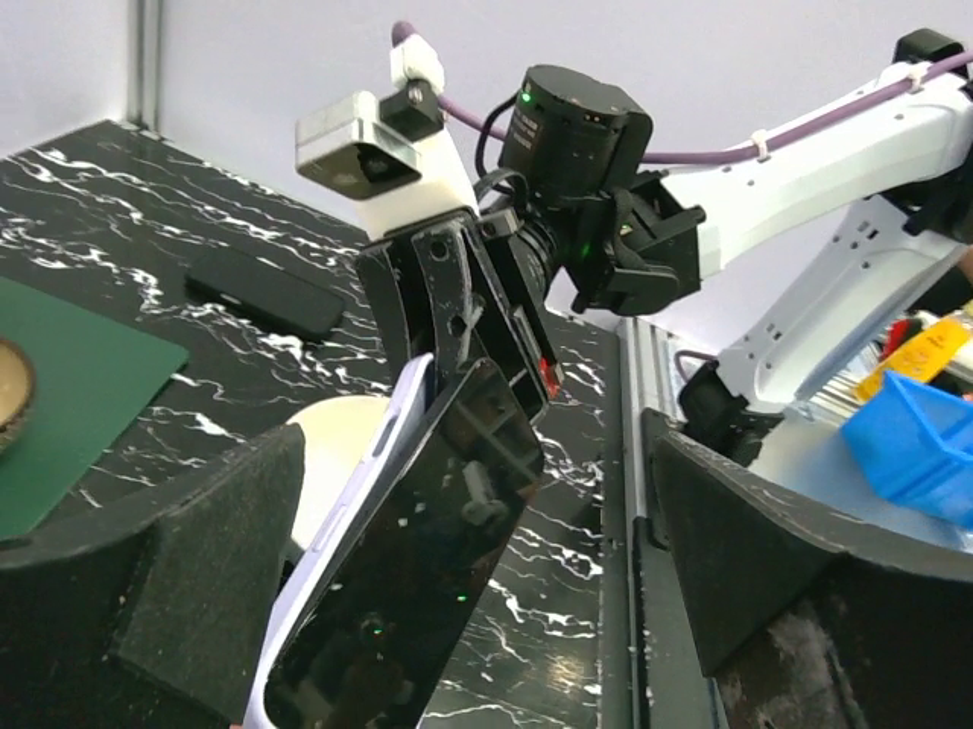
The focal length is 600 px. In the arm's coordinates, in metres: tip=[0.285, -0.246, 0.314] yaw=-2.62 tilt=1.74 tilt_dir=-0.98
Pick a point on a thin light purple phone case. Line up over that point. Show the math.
Thin light purple phone case: pixel (406, 403)
Spot straight below the gripper: (404, 591)
Offset right in the image ~ -0.013 m
Offset up in the image ~ 0.064 m
Image right, in the arm's axes = (cos(yaw), sin(yaw)) = (cos(-2.62), sin(-2.62)) = (-0.867, -0.498)
Image up, in the arm's axes = (-sin(yaw), cos(yaw)) = (0.498, -0.867)
Move = offset right * image right + offset up * image up = -0.013 * (-0.867, -0.498) + 0.064 * (0.498, -0.867) = (0.043, -0.049) m
Target = tip + move = (0.285, -0.246) + (0.043, -0.049) = (0.328, -0.295) m
Distance to move = sqrt(0.043**2 + (-0.049)**2) = 0.065 m
Lined up to begin with (within 0.02 m)? 0.065 >= 0.02, so no
